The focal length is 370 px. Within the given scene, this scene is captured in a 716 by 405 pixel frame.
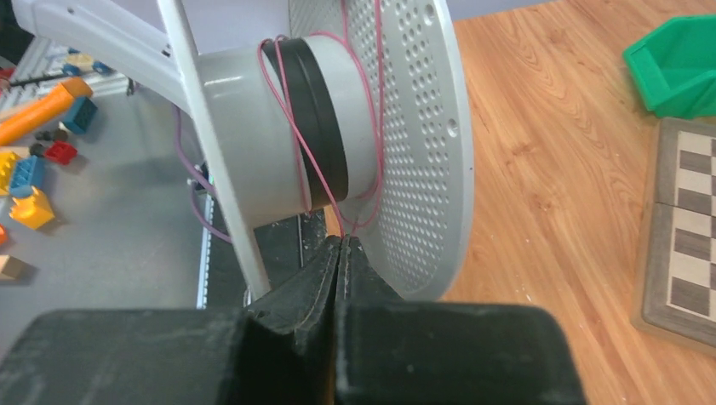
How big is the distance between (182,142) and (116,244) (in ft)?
0.611

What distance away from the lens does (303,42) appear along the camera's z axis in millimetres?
151

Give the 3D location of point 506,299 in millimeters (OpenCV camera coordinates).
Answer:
(163, 106, 403)

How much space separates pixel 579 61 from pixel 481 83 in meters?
0.161

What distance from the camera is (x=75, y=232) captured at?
51.9cm

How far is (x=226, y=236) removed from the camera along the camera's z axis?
47.7 centimetres

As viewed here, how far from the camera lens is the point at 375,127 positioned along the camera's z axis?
145 mm

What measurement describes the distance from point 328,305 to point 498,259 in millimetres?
389

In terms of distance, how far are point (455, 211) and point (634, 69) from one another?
0.577 meters

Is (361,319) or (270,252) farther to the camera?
(270,252)

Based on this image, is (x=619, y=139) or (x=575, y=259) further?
(x=619, y=139)

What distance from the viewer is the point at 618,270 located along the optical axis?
1.327 ft

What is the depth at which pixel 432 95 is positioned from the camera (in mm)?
105

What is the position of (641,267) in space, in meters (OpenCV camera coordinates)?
(0.303, 0.070, 0.391)

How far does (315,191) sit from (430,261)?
0.055 meters

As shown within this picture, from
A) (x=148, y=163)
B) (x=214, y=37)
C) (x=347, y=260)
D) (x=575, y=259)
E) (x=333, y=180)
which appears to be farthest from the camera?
(x=214, y=37)

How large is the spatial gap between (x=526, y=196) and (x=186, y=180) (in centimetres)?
48.1

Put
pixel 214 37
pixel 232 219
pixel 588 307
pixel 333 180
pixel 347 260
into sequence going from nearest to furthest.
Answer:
pixel 232 219 < pixel 347 260 < pixel 333 180 < pixel 588 307 < pixel 214 37

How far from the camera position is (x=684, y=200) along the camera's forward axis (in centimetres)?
41.2

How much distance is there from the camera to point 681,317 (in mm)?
350

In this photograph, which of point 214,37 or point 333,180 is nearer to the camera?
point 333,180

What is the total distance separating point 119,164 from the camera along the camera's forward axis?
0.581m

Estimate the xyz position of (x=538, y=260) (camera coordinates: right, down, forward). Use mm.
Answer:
(207, 67, 421)
